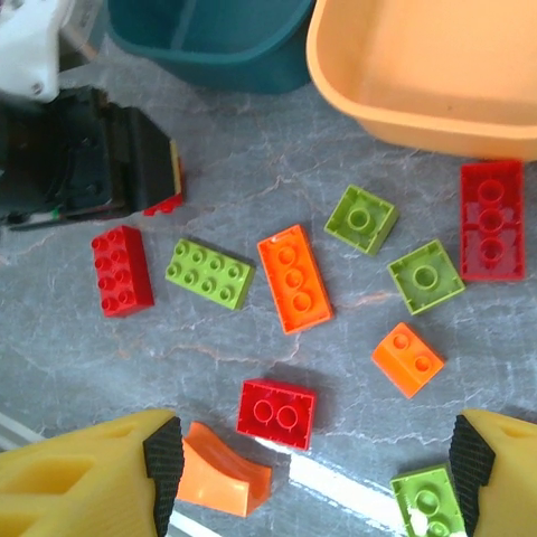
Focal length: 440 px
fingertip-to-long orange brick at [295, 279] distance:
19.2cm
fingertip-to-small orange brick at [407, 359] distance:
14.7cm
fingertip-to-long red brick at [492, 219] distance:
18.2cm
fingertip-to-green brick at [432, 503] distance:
18.3cm
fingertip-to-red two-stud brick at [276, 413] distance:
17.7cm
